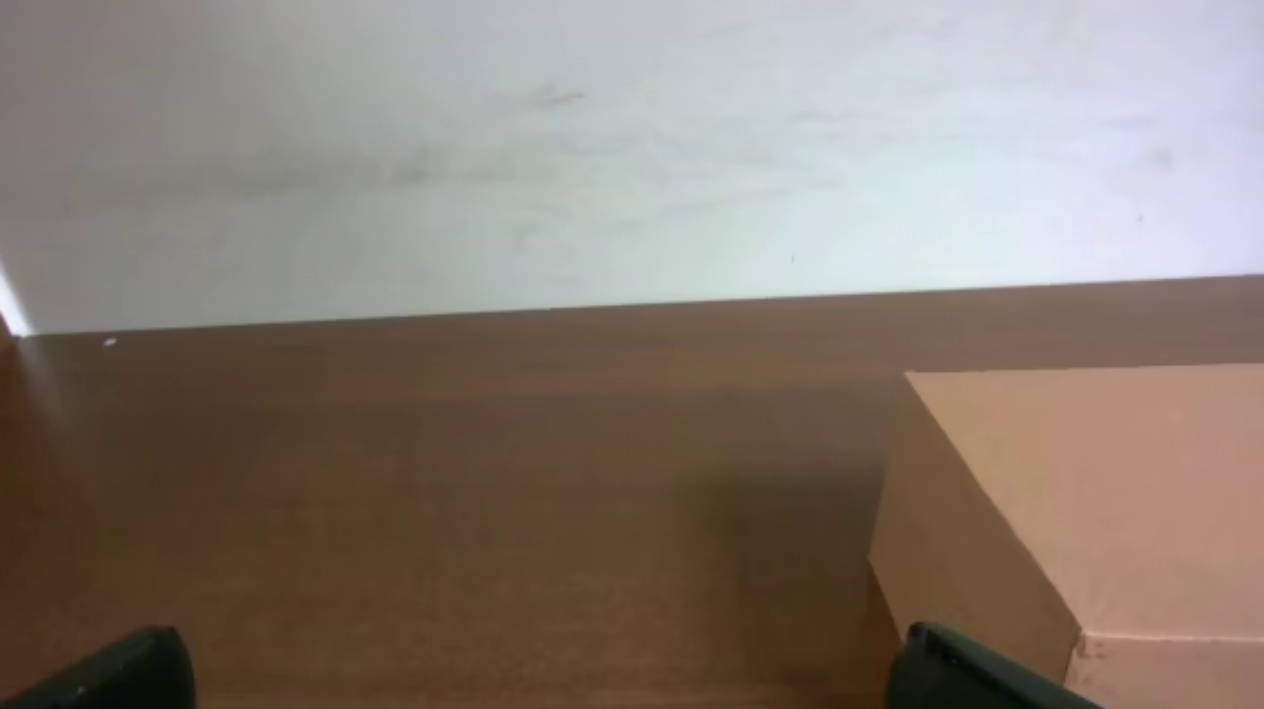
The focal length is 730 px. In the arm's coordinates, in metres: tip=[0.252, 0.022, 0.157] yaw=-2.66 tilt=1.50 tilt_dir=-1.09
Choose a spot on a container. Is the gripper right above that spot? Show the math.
Container: at (1109, 513)
Spot straight below the gripper: below the image
Error right in the image ≈ 0.158 m
Error up in the image ≈ 0.099 m
Image right, in the arm's axes = (cos(yaw), sin(yaw)) = (cos(-2.66), sin(-2.66)) = (-0.886, -0.463)
Image up, in the arm's axes = (-sin(yaw), cos(yaw)) = (0.463, -0.886)
Move = error right × image right + error up × image up = 0.158 × (-0.886, -0.463) + 0.099 × (0.463, -0.886) = (-0.094, -0.161) m
New position = tip + move = (0.252, 0.022) + (-0.094, -0.161) = (0.158, -0.139) m
Distance to move = √((-0.094)² + (-0.161)²) = 0.186 m
Lined up (within 0.02 m)? 0.186 ≥ 0.02, so no
